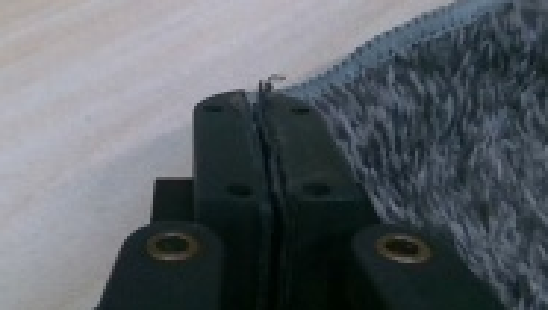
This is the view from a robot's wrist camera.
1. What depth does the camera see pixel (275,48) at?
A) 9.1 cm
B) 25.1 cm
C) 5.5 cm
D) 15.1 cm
D)
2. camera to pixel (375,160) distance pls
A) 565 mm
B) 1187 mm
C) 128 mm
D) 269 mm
C)
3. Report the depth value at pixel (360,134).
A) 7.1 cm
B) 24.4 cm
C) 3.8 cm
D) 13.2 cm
D)
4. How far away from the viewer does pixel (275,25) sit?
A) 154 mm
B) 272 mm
A)
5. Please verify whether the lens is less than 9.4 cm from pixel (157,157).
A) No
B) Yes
A)
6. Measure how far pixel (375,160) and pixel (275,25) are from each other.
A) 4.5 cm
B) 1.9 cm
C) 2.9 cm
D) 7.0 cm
A)
